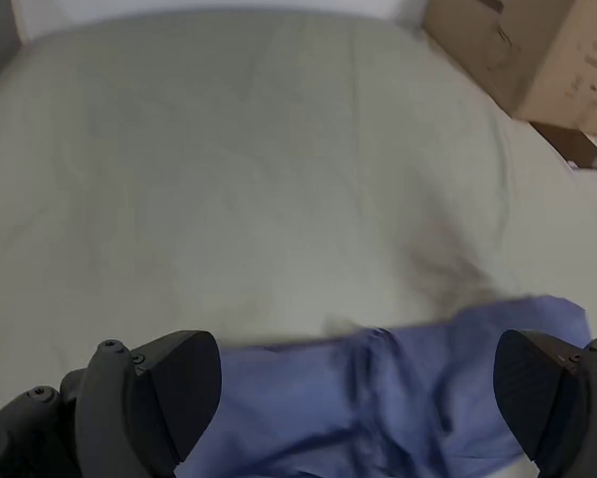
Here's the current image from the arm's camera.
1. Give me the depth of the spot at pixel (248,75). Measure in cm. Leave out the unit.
51.0
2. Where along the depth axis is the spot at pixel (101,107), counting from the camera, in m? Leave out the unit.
0.434
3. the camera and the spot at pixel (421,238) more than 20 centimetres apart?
yep
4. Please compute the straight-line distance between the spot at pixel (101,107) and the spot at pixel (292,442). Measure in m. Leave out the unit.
0.552
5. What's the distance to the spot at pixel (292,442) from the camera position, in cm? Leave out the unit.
21.5
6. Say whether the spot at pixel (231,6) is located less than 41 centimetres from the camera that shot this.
nope
